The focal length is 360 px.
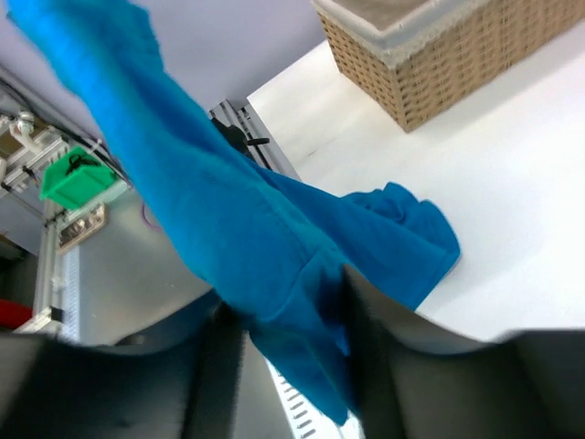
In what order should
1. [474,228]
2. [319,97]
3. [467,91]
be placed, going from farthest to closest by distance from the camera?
1. [319,97]
2. [467,91]
3. [474,228]

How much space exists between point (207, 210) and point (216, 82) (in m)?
0.79

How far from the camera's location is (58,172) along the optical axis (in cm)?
92.2

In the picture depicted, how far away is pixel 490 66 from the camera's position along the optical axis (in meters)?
0.53

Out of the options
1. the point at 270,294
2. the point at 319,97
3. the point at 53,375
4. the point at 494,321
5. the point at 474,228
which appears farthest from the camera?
the point at 319,97

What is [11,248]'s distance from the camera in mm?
2682

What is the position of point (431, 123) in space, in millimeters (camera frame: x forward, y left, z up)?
(557, -212, 156)

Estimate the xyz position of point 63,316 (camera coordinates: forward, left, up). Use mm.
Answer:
(714, 469, -188)

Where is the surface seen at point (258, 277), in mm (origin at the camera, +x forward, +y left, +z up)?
(111, 12, -17)

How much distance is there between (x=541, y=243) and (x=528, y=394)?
17.25 inches

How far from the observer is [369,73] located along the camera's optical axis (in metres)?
0.57

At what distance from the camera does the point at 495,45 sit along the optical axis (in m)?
0.50

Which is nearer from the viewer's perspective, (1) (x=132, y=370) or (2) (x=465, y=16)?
(1) (x=132, y=370)

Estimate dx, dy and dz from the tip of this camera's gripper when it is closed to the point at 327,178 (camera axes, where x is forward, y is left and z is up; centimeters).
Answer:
(44.4, -5.4, 9.3)

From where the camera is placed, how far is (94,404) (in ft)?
0.18

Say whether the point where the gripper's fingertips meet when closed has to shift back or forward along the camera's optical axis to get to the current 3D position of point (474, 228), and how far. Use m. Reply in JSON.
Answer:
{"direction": "forward", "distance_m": 0.297}

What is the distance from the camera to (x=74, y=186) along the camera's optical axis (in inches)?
33.87

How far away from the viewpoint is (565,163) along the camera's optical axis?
43.7cm

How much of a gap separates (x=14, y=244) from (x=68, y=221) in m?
2.37

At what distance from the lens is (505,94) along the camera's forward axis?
524 mm

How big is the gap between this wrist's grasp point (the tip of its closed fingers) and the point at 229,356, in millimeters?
43

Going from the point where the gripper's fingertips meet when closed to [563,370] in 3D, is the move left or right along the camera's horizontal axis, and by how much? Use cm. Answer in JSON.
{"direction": "right", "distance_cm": 3.1}

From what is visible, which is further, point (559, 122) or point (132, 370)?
point (559, 122)

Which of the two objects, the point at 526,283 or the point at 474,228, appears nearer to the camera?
the point at 526,283

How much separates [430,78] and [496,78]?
12.8cm

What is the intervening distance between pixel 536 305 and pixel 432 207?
0.16 metres

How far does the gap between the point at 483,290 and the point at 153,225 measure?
0.61m
